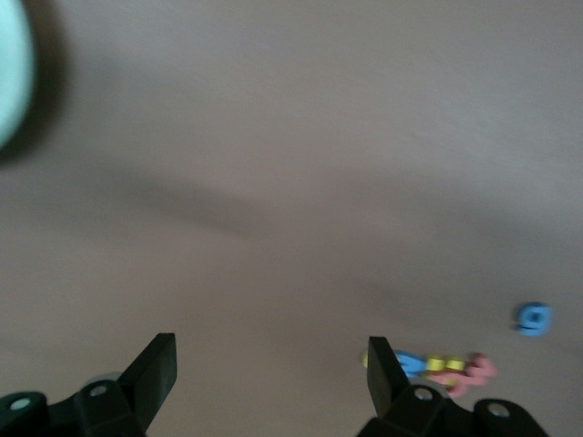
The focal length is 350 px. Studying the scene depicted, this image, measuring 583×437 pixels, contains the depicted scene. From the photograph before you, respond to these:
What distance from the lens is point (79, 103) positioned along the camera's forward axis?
0.283 m

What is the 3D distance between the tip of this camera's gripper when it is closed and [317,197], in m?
0.169

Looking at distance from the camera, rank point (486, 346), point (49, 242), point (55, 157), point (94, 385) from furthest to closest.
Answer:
point (486, 346)
point (49, 242)
point (55, 157)
point (94, 385)

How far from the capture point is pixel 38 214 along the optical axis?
0.314m

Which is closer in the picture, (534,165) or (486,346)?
(534,165)

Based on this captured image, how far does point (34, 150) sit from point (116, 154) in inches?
2.73

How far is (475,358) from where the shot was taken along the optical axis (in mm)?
357

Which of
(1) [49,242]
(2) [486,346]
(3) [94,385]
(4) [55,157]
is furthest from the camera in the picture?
(2) [486,346]

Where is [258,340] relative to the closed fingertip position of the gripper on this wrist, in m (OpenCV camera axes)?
(-0.026, 0.056, 0.191)

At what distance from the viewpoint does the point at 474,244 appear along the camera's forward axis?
321mm

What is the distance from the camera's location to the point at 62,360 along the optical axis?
0.366 metres

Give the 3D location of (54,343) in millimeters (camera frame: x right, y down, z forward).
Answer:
(-246, 124, 358)

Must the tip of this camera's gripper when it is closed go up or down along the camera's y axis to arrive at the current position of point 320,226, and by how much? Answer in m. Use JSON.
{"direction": "up", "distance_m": 0.059}

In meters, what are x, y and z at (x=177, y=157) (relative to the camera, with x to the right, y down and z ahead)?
(-0.099, -0.054, 0.297)

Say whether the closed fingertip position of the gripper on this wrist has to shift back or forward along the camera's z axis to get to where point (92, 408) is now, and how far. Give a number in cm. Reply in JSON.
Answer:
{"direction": "back", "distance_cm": 6.6}

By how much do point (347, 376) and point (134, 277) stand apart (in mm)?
238

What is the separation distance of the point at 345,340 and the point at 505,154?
0.737 ft

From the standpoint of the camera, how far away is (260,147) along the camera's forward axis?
294mm

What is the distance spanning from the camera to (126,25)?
26.5 cm

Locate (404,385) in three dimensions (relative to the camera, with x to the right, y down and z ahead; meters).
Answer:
(0.036, 0.054, 0.115)

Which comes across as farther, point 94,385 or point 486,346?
point 486,346

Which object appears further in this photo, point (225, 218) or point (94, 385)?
point (225, 218)

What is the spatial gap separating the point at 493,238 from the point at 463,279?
4.7 centimetres

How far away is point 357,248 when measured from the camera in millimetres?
323

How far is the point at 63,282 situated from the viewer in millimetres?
336

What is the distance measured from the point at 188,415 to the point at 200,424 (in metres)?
0.018

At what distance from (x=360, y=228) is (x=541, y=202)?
0.161 metres
